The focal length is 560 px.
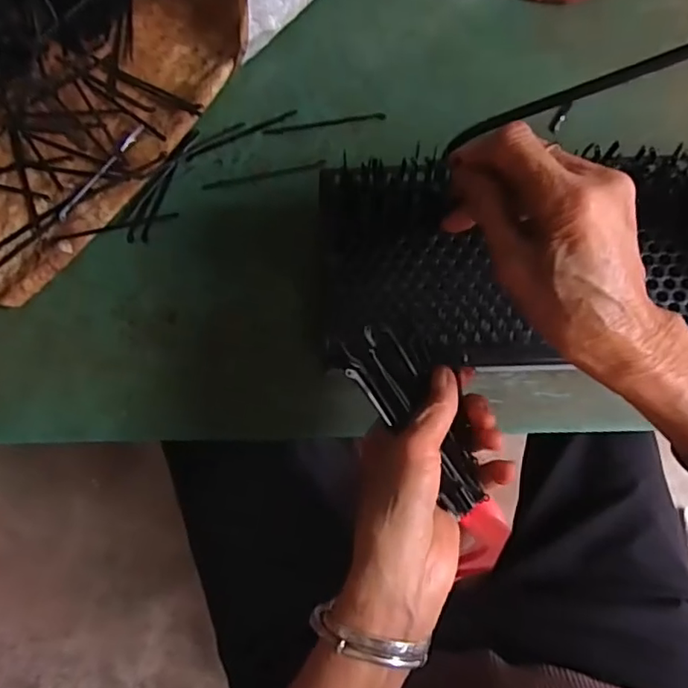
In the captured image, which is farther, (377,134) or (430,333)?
(377,134)

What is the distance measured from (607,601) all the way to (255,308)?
386 mm

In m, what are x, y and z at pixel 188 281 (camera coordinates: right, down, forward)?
(-0.135, -0.054, 0.485)

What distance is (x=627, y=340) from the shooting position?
270mm

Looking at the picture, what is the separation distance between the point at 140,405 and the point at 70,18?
37.4cm

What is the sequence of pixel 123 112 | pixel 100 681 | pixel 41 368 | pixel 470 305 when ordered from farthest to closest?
1. pixel 100 681
2. pixel 123 112
3. pixel 41 368
4. pixel 470 305

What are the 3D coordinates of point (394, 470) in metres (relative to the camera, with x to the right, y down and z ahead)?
(0.027, 0.067, 0.303)

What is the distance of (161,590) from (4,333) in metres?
0.675

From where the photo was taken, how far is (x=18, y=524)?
101.8 centimetres

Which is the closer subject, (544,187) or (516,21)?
(544,187)

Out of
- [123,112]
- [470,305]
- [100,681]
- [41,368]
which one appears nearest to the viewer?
[470,305]

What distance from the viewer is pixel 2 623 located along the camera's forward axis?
1005 millimetres

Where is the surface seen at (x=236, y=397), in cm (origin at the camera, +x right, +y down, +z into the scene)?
(-9.4, 4.6, 49.0)

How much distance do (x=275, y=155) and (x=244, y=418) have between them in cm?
23.9

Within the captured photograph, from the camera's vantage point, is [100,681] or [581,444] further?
[100,681]

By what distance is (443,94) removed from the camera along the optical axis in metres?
0.531

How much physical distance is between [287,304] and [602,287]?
30.5 cm

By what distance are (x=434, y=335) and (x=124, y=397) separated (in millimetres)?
264

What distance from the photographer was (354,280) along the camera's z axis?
0.393 metres

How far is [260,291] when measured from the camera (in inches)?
19.87

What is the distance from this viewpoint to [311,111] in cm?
52.0

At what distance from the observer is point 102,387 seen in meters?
0.472

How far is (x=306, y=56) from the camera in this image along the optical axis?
52.6 centimetres
